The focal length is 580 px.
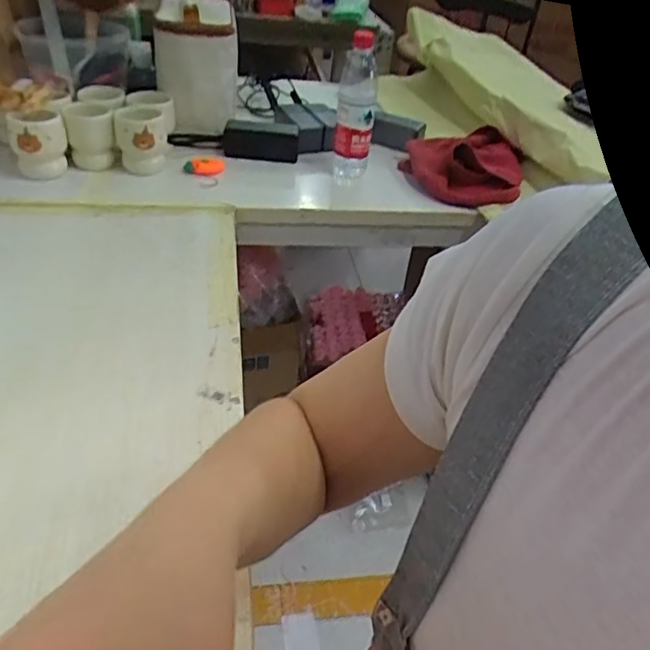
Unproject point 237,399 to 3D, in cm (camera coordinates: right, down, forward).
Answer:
(-8.4, 7.1, 55.4)

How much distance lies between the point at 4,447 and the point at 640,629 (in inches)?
18.41

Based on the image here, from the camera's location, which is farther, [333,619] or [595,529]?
[333,619]

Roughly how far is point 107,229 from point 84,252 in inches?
2.51

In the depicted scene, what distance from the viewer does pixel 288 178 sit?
0.968 meters

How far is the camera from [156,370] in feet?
1.867

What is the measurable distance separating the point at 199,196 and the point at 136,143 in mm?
122

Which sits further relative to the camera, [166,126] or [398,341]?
[166,126]

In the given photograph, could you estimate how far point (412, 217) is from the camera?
2.987ft

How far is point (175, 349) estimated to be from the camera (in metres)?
0.602

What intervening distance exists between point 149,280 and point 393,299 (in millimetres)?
960

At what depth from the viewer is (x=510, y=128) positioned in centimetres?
102.9

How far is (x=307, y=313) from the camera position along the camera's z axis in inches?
58.37

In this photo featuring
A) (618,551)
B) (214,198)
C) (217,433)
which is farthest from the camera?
(214,198)

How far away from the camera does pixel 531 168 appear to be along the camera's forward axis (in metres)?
1.011

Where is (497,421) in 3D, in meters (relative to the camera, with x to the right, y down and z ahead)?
(0.071, 0.040, 0.239)

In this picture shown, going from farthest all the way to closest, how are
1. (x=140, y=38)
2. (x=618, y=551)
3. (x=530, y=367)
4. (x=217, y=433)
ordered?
1. (x=140, y=38)
2. (x=217, y=433)
3. (x=530, y=367)
4. (x=618, y=551)

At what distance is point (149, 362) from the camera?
22.71 inches

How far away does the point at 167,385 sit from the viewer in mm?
558

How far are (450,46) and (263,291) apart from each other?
27.09 inches

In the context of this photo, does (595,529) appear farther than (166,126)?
No

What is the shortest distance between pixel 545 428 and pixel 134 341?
0.469m

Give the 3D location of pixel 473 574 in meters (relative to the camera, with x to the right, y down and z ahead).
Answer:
(0.061, 0.104, 0.240)
